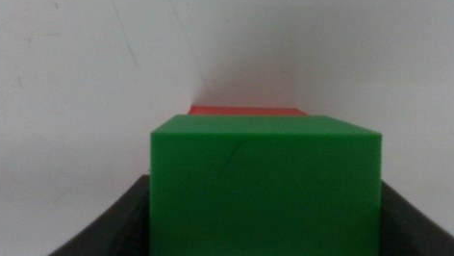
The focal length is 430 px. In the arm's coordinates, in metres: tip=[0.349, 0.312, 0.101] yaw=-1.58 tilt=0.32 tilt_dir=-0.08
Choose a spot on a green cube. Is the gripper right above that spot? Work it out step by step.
Green cube: pixel (266, 180)
Spot straight below the gripper: (256, 213)
Offset right in the image ≈ 0.001 m
Offset up in the image ≈ 0.012 m
Image right, in the arm's axes = (cos(yaw), sin(yaw)) = (cos(-1.58), sin(-1.58)) = (-0.009, -1.000)
Image up, in the arm's axes = (-sin(yaw), cos(yaw)) = (1.000, -0.009)
Move = offset right · image right + offset up · image up = 0.001 · (-0.009, -1.000) + 0.012 · (1.000, -0.009) = (0.012, -0.001) m
Goal = tip + move = (0.349, 0.312) + (0.012, -0.001) = (0.361, 0.311) m
Length of the move = √(0.012² + (-0.001)²) = 0.012 m
Lined up (within 0.02 m)? 0.012 < 0.02, so yes
